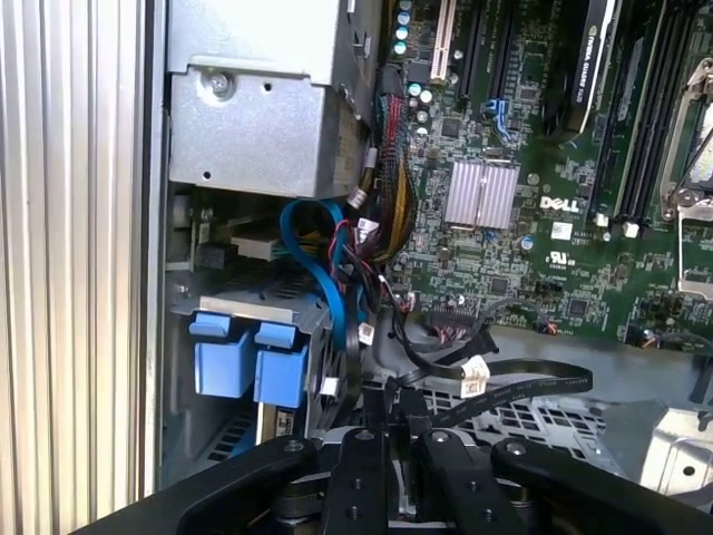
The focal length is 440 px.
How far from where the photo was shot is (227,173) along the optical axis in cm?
17.8

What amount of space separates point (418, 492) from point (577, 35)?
234mm

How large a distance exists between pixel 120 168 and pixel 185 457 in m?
0.16

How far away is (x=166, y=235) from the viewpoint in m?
0.19

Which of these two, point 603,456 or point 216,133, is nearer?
point 216,133

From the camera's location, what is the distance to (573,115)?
22.5 centimetres

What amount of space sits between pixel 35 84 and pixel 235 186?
8.8cm

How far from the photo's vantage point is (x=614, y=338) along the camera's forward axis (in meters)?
0.32

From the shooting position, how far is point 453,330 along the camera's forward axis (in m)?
0.32

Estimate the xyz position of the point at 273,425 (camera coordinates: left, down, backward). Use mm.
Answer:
(41, 75, -215)

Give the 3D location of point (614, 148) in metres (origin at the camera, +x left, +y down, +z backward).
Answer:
(-0.163, -0.078, -0.277)

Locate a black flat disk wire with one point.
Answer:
[524, 385]

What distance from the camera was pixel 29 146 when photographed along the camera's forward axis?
178mm

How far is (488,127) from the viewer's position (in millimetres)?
296

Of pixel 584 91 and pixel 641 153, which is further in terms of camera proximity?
pixel 641 153

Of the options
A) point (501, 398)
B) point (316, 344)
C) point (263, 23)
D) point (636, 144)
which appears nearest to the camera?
point (263, 23)

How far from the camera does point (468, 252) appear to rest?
1.035ft

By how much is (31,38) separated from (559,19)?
0.29 meters
